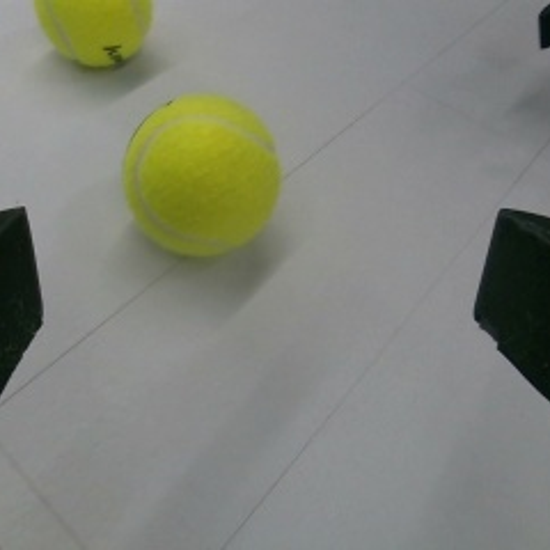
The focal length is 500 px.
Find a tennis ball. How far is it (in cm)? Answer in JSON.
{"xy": [200, 166], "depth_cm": 18.2}
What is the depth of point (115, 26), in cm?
27.4
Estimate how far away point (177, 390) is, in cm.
19.1
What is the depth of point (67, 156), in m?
0.262
